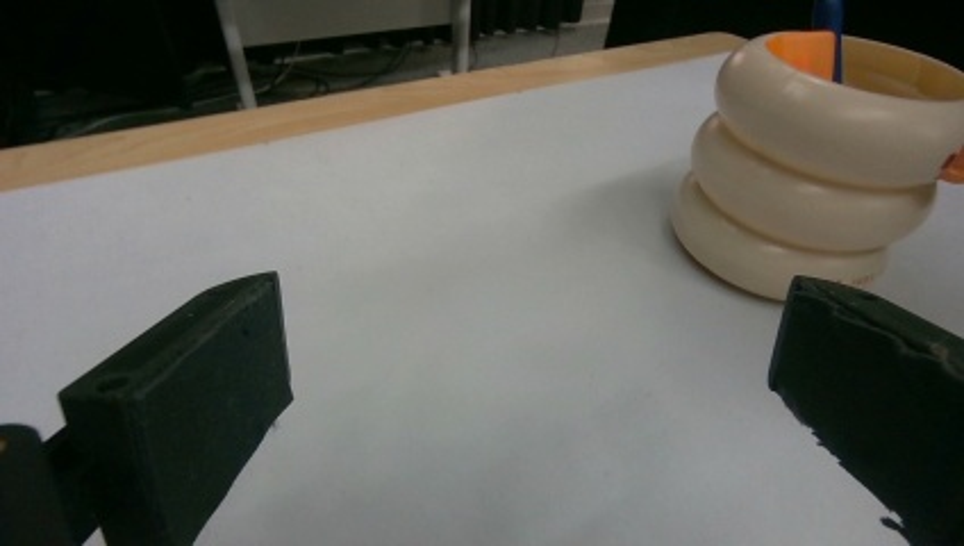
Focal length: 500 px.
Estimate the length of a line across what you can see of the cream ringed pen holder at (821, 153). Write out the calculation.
Actual size ~ 13.0 cm
Edge pixels: (775, 300), (862, 39)
Size in the image = sqrt((862 - 775)**2 + (300 - 39)**2) = 275 px
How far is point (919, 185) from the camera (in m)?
0.191
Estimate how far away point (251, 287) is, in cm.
8.1
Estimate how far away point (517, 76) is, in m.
0.481
